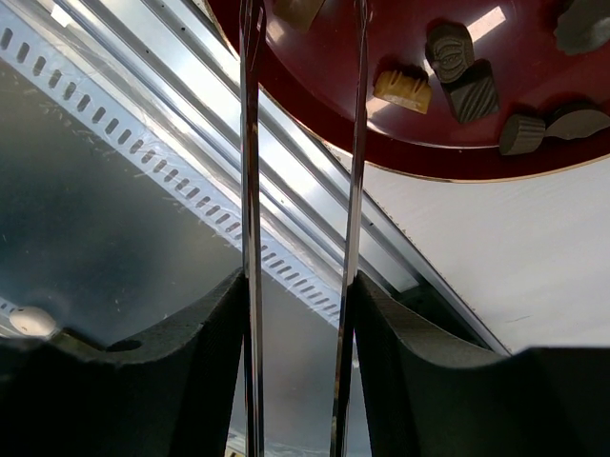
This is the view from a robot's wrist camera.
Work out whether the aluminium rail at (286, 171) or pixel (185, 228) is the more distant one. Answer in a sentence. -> Pixel (185, 228), it's more distant.
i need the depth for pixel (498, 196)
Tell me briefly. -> Maybe 26.8cm.
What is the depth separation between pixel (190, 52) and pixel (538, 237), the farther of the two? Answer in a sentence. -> It's 5.4cm farther away.
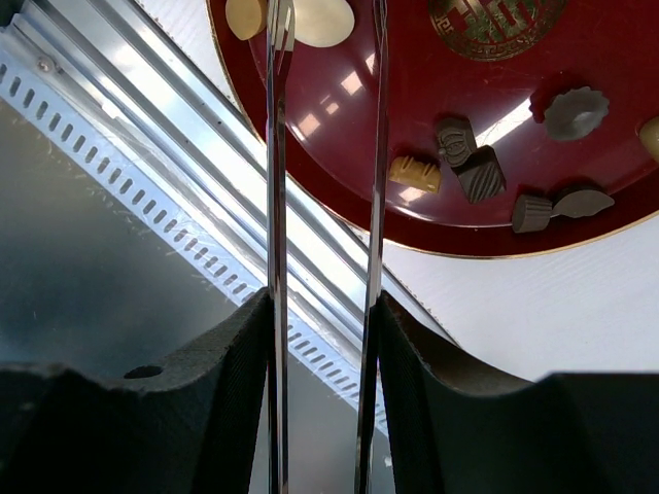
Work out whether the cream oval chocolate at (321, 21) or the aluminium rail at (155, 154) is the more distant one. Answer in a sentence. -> The aluminium rail, it's more distant.
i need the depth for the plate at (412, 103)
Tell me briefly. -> Maybe 24.0cm.
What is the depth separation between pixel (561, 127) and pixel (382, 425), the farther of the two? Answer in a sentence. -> It's 19.8cm farther away.
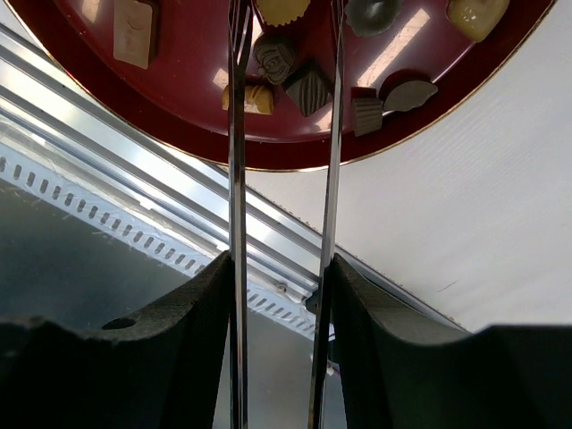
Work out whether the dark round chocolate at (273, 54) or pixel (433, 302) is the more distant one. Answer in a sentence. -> Pixel (433, 302), it's more distant.
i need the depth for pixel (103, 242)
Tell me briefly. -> Maybe 33.6cm.
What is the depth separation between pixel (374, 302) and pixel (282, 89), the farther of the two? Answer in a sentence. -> It's 13.8cm farther away.
